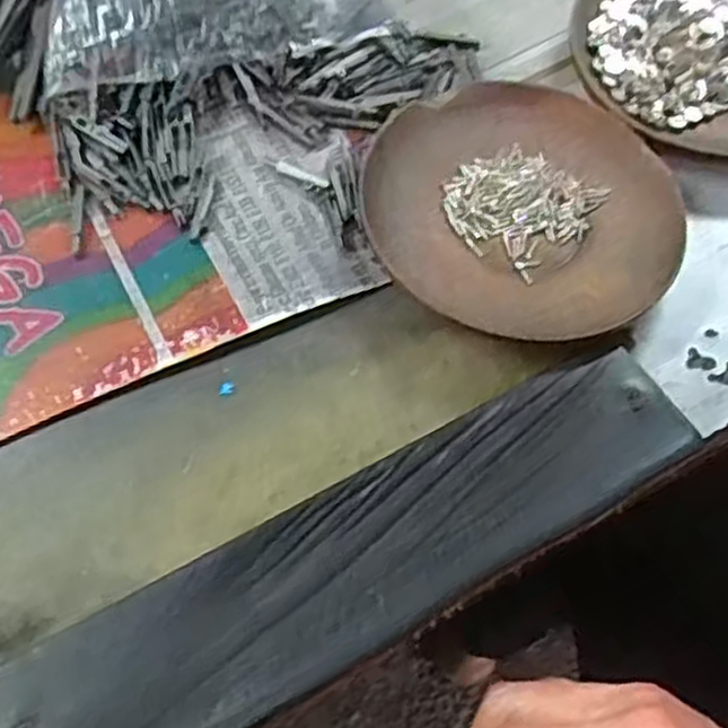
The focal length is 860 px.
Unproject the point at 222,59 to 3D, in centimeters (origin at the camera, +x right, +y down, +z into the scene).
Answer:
(-5.5, -12.0, 35.3)

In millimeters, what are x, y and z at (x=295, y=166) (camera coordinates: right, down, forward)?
(-26, -75, 339)

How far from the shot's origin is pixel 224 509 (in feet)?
0.895

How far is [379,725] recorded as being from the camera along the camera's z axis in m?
0.848

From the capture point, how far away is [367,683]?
2.854 ft

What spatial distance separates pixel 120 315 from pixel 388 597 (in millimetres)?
139

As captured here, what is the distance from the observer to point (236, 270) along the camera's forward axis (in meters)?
0.313

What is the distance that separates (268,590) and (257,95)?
20.1cm

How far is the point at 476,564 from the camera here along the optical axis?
257mm

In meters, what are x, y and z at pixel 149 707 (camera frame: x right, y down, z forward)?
(-0.059, 0.095, 0.235)

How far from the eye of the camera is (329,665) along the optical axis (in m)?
0.240

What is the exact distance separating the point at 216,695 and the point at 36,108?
235mm

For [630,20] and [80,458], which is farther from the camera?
[630,20]

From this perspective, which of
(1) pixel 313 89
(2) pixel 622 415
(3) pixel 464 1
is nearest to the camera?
(2) pixel 622 415

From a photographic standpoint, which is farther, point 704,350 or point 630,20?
point 630,20

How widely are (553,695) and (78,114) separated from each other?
0.273m

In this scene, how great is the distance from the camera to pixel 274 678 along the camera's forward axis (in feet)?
0.778

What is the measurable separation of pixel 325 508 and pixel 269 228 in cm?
11.5

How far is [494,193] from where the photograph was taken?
0.323 metres

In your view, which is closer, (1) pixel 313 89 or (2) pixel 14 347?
(2) pixel 14 347

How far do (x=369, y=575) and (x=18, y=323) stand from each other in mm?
154

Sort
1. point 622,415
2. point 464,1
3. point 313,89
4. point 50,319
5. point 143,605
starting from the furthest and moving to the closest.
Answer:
point 464,1, point 313,89, point 50,319, point 622,415, point 143,605

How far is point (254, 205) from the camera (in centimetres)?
33.0
